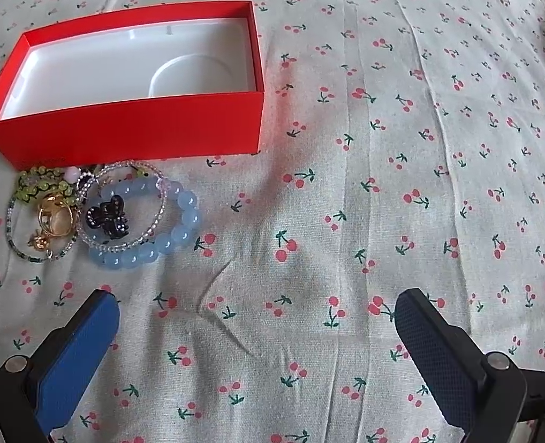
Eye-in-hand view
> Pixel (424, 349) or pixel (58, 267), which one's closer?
pixel (424, 349)
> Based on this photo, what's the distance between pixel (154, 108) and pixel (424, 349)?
about 162mm
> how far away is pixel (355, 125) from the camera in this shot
about 216mm
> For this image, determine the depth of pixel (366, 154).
about 212mm
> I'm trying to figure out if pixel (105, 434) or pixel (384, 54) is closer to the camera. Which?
pixel (105, 434)
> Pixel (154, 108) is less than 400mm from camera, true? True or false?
true
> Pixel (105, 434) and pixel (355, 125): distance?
about 246mm
